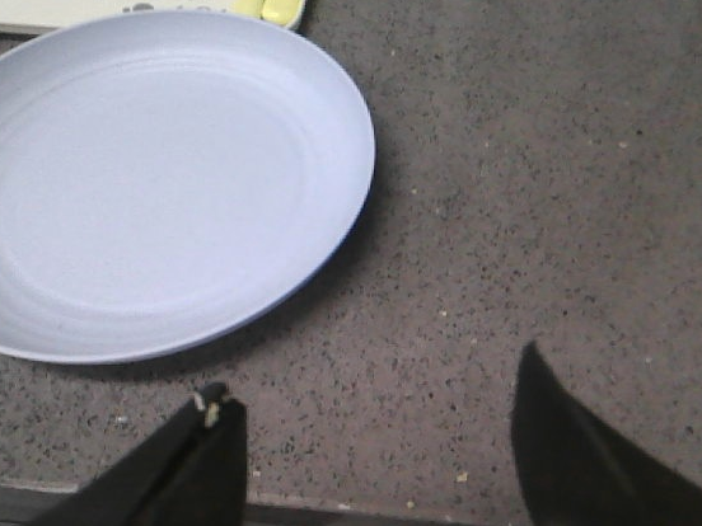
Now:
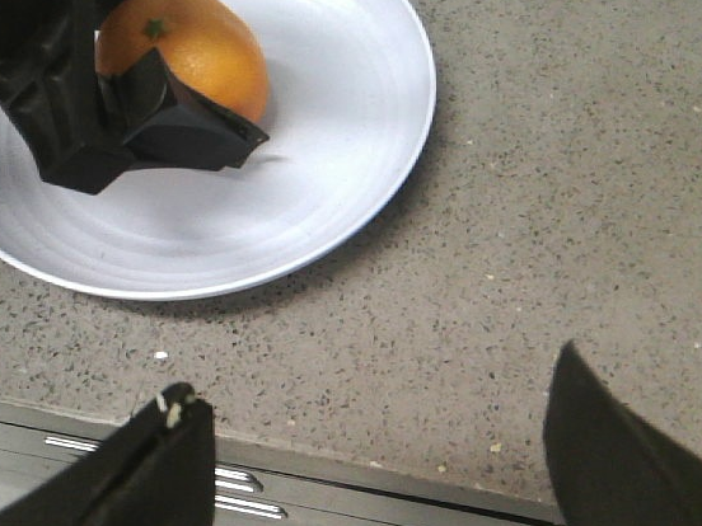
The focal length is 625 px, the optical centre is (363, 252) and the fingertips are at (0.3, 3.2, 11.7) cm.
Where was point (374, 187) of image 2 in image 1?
[323, 239]
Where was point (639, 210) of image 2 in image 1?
[578, 239]
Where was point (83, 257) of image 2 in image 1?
[39, 329]
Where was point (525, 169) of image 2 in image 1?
[469, 211]
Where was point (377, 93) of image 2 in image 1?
[322, 154]
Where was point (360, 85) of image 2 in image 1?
[305, 148]
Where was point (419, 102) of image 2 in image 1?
[360, 158]
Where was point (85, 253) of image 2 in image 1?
[42, 325]
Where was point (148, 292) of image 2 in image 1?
[108, 356]
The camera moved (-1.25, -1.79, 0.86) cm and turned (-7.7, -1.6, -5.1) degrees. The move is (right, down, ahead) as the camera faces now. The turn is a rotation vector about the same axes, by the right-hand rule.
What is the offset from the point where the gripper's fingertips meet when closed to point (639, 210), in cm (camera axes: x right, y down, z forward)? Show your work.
In image 1: (578, 239)
Lens distortion: small
Without the rotation = (578, 239) rotated by (7.7, 1.6, 5.1) degrees = (604, 174)
Disparity in y = 174 - 210 = -36 px
Pixels from centre = 174 - 252 = -78 px
Depth = (focal length · move down - pixels from centre · move ahead) / disparity = (625 · (-1.79) - (-78) · 0.86) / (-36) = (-1118.75 - (-67.08)) / (-36) = -1051.67 / (-36) = 29.2 cm
Right of the camera = (x - centre x) · depth / focal length = (639 - 363) · 29.2 / 625 = 12.9 cm
Down from the camera = (y - centre y) · depth / focal length = (210 - 252) · 29.2 / 625 = -2.0 cm
Offset = (right, down, depth) - fingertips = (12.9, -2.0, 29.2) - (0.3, 3.2, 11.7) = (12.6, -5.2, 17.5) cm
Between the fingers? no
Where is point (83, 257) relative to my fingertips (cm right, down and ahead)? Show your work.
In image 1: (39, 329)
Lens distortion: small
Without the rotation = (39, 329) rotated by (7.7, 1.6, 5.1) degrees = (60, 216)
Disparity in y = 216 - 257 = -41 px
Pixels from centre = 216 - 252 = -36 px
Depth = (focal length · move down - pixels from centre · move ahead) / disparity = (625 · (-1.79) - (-36) · 0.86) / (-41) = (-1118.75 - (-30.96)) / (-41) = -1087.79 / (-41) = 26.5 cm
Right of the camera = (x - centre x) · depth / focal length = (83 - 363) · 26.5 / 625 = -11.9 cm
Down from the camera = (y - centre y) · depth / focal length = (257 - 252) · 26.5 / 625 = 0.2 cm
Offset = (right, down, depth) - fingertips = (-11.9, 0.2, 26.5) - (0.3, 3.2, 11.7) = (-12.2, -3.0, 14.8) cm
Between the fingers? no
